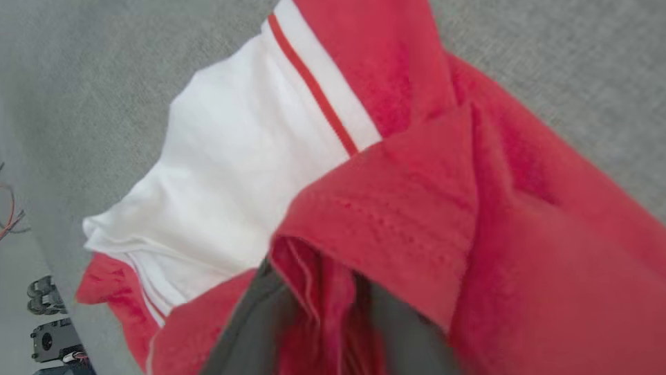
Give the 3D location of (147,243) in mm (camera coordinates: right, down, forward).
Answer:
(-72, 21, 127)

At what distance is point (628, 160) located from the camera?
0.314ft

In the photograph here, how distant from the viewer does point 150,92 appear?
0.562 feet

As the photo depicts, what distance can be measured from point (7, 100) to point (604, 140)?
1.212 ft

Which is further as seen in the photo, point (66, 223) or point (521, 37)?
point (66, 223)

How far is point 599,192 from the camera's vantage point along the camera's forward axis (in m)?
0.09

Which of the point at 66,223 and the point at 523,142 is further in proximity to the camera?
the point at 66,223

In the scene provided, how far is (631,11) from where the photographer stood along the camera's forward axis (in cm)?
10.2

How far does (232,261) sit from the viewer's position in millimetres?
120

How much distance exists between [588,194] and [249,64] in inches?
4.30

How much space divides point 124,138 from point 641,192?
0.21 metres

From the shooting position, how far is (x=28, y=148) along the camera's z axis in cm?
22.8

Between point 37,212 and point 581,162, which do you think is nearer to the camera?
point 581,162

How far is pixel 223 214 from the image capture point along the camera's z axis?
0.402 feet

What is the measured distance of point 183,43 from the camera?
0.17 metres

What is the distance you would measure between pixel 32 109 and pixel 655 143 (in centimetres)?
33.4

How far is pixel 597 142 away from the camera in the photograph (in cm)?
9.9

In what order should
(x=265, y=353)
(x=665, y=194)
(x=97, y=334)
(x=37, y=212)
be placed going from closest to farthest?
(x=265, y=353) < (x=665, y=194) < (x=97, y=334) < (x=37, y=212)

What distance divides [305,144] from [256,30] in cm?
7.0

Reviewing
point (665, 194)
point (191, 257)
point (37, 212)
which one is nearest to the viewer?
point (665, 194)

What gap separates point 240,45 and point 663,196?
158mm

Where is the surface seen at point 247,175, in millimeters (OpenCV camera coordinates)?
(-29, -4, 116)

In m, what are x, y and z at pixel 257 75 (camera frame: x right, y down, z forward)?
(-0.026, -0.039, 0.116)
